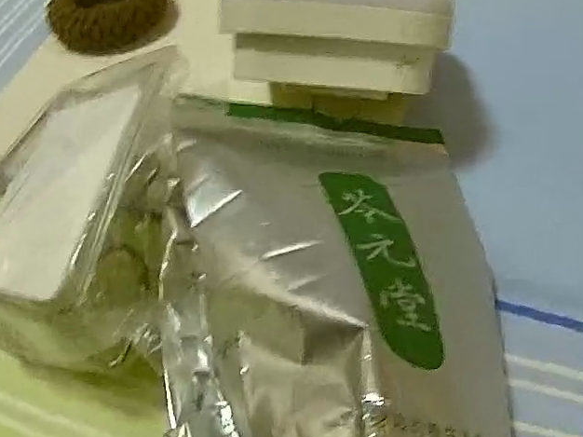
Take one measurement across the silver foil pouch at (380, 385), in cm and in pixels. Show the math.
Actual size ≈ 6.7 cm
Edges: (164, 378), (507, 390)
Size in the image = √((507 - 164)² + (390 - 378)²) = 343 px
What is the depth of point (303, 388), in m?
0.118
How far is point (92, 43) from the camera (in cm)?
23.8
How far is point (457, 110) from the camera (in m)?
0.223
